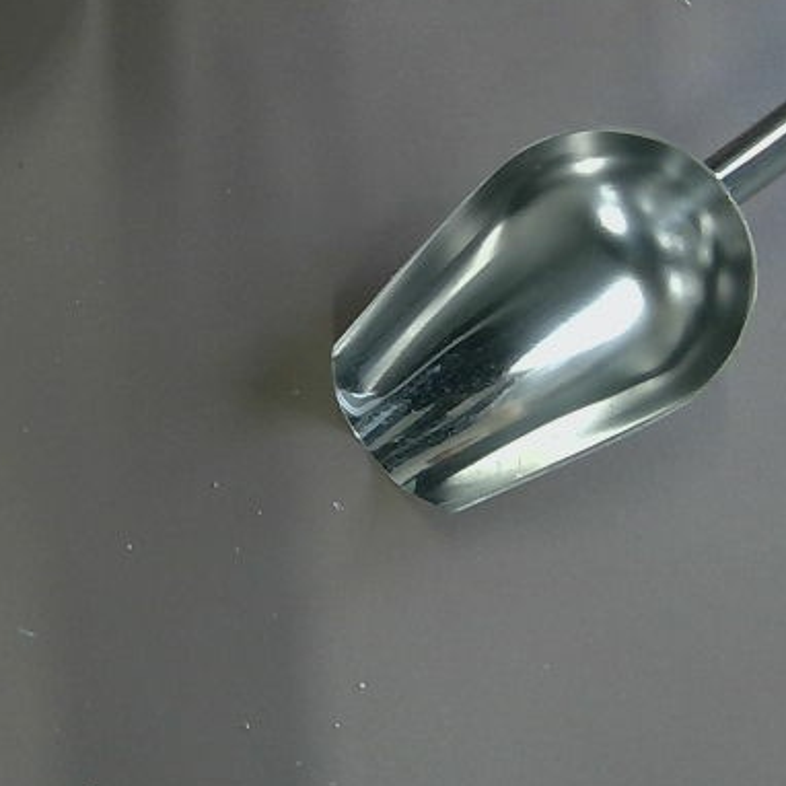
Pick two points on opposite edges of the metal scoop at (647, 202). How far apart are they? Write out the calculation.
Actual size ≈ 7.9 cm
Opposite edges: (585, 132), (748, 315)
Apparent size = √((748 - 585)² + (315 - 132)²) = 245 px
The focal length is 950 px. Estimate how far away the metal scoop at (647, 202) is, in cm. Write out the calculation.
Distance = focal length · actual size / apparent size = 950 · 7.9 / 245 = 30.6 cm
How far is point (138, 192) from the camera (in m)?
0.35
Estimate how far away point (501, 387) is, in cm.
32.3
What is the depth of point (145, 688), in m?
0.34
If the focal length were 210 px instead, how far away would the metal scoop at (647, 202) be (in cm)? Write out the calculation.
Distance = focal length · actual size / apparent size = 210 · 7.9 / 245 = 6.8 cm
